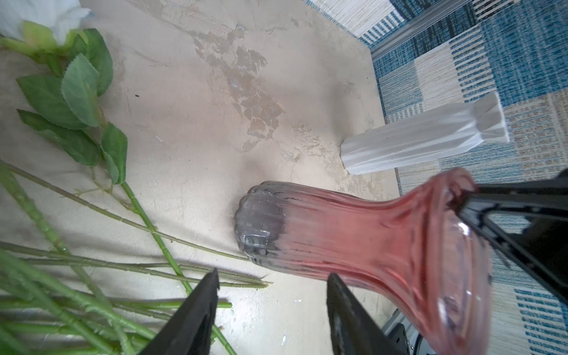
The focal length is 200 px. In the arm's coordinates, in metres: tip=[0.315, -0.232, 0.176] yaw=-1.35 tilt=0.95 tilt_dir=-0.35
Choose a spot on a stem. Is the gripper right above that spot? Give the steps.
Stem: at (103, 212)
Where the gripper would land: (181, 258)
Gap right in the picture ≈ -0.073 m
Gap up in the picture ≈ 0.042 m
Picture right, in the arm's axes = (cos(yaw), sin(yaw)) = (cos(-1.35), sin(-1.35)) = (0.219, -0.976)
Picture up, in the arm's axes = (-sin(yaw), cos(yaw)) = (0.976, 0.219)
Move = gap right × picture right + gap up × picture up = -0.073 × (0.219, -0.976) + 0.042 × (0.976, 0.219) = (0.025, 0.080) m
Goal = tip + move = (0.315, -0.232) + (0.025, 0.080) = (0.340, -0.152) m
Length of the move = √(0.025² + 0.080²) = 0.084 m
Lined up (within 0.02 m)? 0.084 ≥ 0.02, so no
